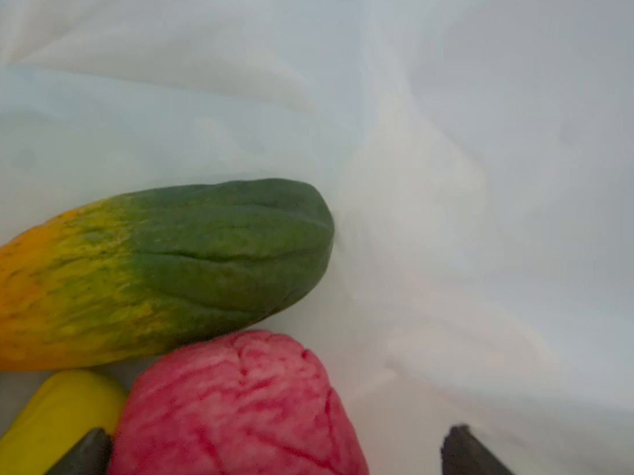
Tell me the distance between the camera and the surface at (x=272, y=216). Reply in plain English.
5.2 inches from the camera.
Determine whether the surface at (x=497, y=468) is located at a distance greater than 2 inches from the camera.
yes
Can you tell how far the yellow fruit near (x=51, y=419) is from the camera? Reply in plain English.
Approximately 3.9 inches.
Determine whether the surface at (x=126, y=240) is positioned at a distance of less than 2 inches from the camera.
no
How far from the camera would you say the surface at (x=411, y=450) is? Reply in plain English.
6.5 inches.
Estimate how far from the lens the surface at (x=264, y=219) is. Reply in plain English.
About 5.1 inches.
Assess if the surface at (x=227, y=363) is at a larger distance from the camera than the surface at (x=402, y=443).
no
